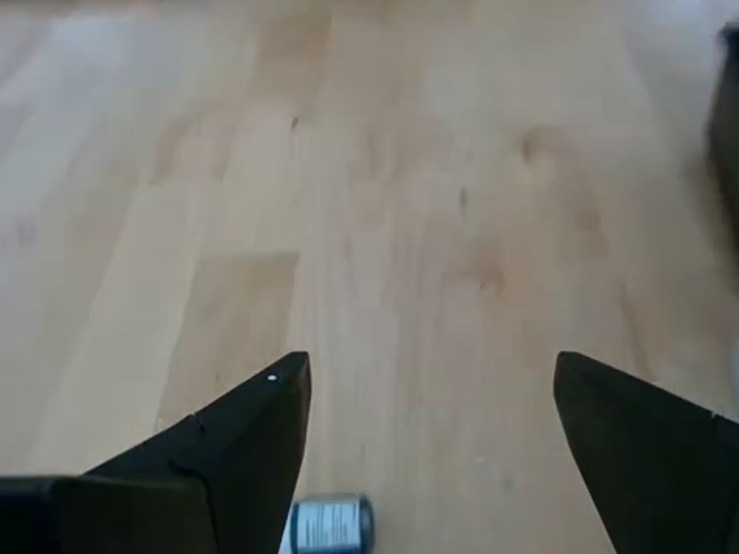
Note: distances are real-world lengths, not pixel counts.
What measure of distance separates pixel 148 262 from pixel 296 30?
0.202 meters

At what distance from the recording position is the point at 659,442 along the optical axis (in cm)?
7.0

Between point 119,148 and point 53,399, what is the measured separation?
15.4 cm

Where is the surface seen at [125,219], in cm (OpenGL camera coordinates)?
(-12.6, 3.0, -26.0)

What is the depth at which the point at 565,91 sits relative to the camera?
0.282 metres

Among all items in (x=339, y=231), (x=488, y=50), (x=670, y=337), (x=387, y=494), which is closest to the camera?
(x=387, y=494)

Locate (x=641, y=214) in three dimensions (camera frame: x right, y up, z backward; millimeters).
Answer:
(126, 29, -227)

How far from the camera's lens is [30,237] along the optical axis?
26.0 cm

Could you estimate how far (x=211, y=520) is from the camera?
6.1cm

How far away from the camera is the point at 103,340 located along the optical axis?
0.220m

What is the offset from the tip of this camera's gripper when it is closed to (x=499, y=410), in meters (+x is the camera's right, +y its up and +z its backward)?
(0.035, -0.029, -0.074)

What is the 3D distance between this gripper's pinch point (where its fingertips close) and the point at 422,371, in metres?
0.089

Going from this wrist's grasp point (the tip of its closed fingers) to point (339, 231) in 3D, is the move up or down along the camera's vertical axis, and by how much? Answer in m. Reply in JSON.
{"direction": "up", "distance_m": 0.042}

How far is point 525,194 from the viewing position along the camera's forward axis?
241 millimetres

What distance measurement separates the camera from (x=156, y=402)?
7.89 inches

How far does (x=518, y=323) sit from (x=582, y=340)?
0.085ft

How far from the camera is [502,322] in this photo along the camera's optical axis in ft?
0.668

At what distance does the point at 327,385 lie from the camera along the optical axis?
19.6 centimetres

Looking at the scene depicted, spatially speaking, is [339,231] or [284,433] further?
[339,231]

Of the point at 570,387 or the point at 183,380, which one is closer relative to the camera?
the point at 570,387

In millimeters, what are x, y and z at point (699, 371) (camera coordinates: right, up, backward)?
(125, -36, -183)

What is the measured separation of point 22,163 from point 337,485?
266mm

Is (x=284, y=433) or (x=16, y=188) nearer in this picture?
(x=284, y=433)

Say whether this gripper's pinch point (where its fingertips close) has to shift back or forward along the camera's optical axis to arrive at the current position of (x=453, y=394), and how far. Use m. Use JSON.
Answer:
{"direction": "forward", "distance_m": 0.080}

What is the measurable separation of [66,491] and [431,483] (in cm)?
15.2

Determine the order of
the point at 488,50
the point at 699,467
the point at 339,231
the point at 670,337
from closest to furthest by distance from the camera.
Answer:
the point at 699,467
the point at 670,337
the point at 339,231
the point at 488,50

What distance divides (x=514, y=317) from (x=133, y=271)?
0.582 feet
